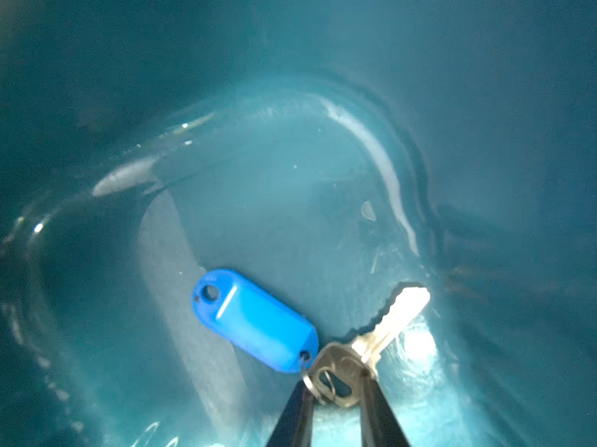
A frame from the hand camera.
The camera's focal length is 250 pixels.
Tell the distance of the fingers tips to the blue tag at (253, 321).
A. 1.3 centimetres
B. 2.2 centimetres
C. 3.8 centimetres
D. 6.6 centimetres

C

